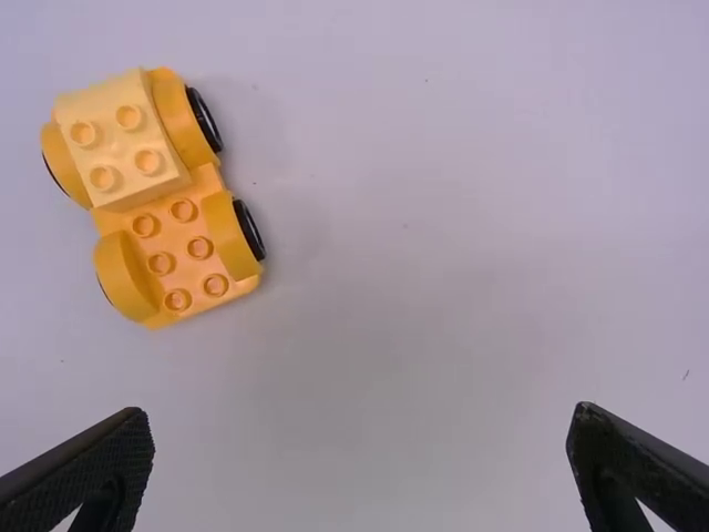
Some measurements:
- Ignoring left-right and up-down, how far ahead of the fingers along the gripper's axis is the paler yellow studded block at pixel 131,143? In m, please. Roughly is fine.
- About 0.08 m.
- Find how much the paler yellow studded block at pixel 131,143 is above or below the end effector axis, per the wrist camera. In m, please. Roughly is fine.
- It's 0.05 m up.
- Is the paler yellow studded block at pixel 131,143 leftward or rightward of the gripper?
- That's left.
